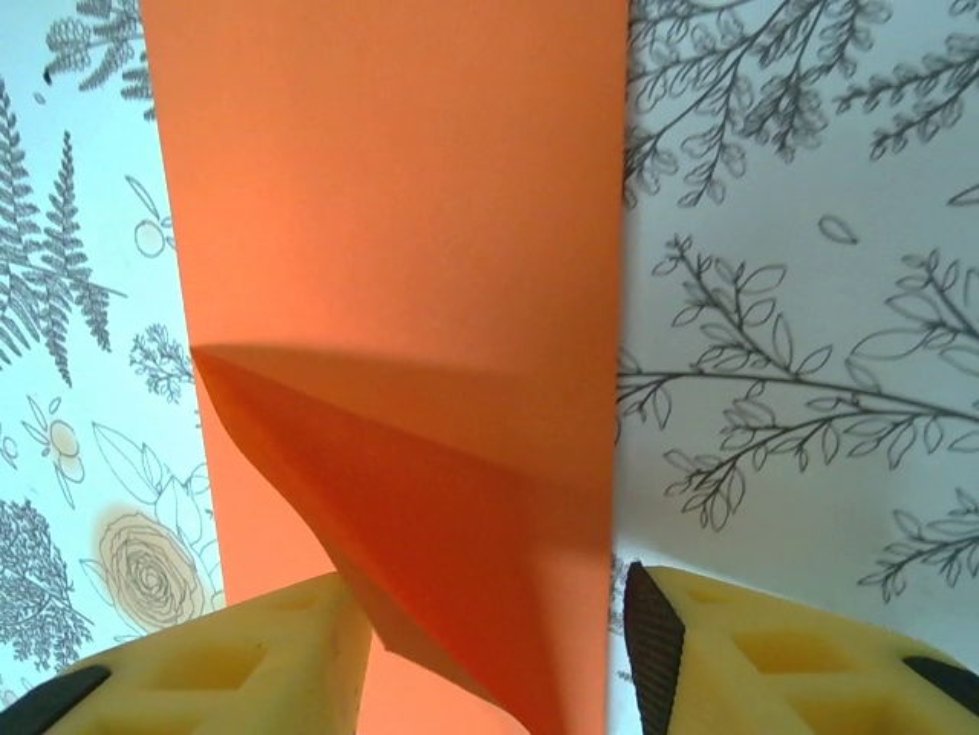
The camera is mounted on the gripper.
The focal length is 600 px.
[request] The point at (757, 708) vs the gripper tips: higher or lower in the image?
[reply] lower
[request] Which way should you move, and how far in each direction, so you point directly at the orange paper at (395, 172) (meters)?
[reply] 0.018 left, then 0.058 up
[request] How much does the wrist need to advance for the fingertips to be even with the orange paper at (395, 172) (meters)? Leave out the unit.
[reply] 0.040
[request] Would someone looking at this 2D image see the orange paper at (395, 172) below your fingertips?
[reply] no
